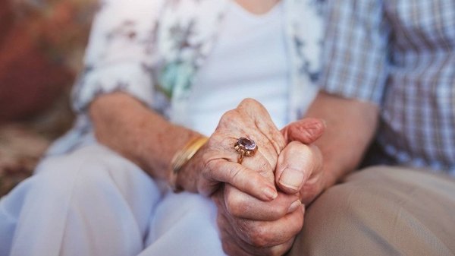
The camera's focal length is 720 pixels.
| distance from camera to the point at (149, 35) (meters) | 0.699 |
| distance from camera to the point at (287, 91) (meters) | 0.694 |
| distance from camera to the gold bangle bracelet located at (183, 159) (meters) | 0.606 |
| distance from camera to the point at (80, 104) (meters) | 0.714 |
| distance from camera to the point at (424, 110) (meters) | 0.669 |
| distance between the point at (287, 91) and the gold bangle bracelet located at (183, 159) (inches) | 5.7 |
